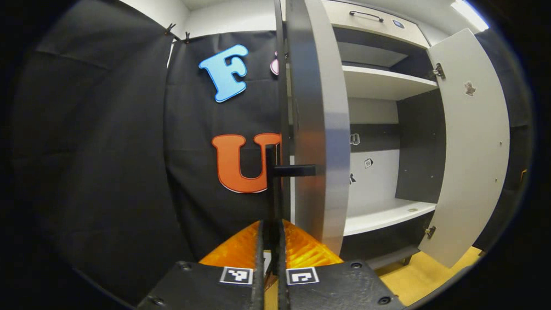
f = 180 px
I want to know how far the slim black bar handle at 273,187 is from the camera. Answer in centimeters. 12.3 cm
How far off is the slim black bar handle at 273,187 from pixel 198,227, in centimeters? 82.7 cm
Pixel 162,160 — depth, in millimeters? 663 mm
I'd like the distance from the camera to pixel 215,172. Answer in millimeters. 730 mm
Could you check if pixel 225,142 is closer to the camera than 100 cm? Yes
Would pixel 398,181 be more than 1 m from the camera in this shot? No
